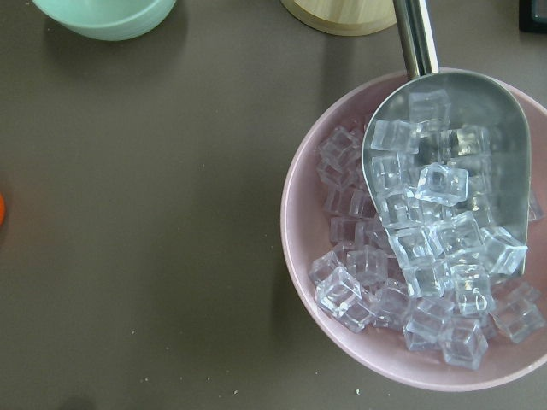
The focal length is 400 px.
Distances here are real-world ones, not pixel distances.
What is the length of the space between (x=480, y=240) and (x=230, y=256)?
19.3cm

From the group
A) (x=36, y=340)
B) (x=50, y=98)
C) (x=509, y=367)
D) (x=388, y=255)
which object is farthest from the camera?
(x=50, y=98)

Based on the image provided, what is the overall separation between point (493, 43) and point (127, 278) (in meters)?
0.40

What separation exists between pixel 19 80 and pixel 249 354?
327mm

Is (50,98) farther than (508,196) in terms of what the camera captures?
Yes

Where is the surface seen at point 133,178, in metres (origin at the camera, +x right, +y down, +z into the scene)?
(-0.126, -0.022, 0.353)

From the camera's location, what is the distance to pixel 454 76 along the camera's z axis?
242mm

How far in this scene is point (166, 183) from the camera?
1.155 feet

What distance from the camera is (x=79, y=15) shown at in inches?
14.24

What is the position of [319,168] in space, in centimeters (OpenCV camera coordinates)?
(3.4, -2.7, 30.0)

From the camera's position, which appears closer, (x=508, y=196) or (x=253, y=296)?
(x=508, y=196)

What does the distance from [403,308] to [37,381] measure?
30.2 cm

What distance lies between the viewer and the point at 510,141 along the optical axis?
0.25 m

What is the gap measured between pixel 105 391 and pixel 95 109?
246 mm

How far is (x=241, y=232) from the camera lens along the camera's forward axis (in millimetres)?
344

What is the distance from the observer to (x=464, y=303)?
24.8 cm

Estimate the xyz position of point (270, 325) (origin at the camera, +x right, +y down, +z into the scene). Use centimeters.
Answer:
(-0.3, 10.2, 33.2)

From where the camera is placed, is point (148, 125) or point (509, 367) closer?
point (509, 367)

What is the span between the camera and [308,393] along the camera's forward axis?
1.059 feet

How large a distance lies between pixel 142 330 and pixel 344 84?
0.922 feet

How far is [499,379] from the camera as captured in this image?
0.753ft

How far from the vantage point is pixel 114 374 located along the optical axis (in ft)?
1.07

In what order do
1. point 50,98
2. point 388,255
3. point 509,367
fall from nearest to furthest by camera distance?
1. point 509,367
2. point 388,255
3. point 50,98
